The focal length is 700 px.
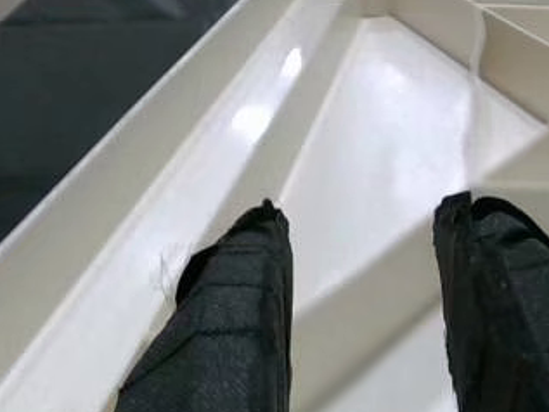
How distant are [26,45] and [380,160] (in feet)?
0.812

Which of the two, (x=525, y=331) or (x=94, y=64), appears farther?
(x=94, y=64)

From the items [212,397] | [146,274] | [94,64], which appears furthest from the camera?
[94,64]

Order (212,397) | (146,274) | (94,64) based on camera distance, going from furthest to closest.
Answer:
1. (94,64)
2. (146,274)
3. (212,397)

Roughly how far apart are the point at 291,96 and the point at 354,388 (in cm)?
12.9

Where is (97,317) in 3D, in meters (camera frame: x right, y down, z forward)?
(-0.048, 0.030, 0.194)

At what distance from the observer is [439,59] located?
0.306 m

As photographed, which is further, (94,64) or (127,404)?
(94,64)

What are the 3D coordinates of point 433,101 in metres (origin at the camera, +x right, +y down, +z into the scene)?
(0.064, -0.041, 0.272)

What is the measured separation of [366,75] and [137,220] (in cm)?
12.5

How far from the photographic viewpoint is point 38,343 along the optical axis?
0.619 ft

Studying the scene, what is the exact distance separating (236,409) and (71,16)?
1.363 ft

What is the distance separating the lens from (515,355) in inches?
2.63

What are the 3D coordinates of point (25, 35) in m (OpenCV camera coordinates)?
(-0.148, -0.102, 0.414)

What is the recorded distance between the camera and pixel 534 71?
0.259 m

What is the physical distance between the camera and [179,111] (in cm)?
27.3

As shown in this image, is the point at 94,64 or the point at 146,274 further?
the point at 94,64

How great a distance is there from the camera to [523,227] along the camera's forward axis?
82 mm

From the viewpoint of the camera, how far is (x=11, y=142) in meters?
0.290

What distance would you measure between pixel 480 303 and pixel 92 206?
165 mm

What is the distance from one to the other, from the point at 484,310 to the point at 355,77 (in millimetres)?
233

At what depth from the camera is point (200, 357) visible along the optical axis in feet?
0.223

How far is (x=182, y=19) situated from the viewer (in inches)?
15.81
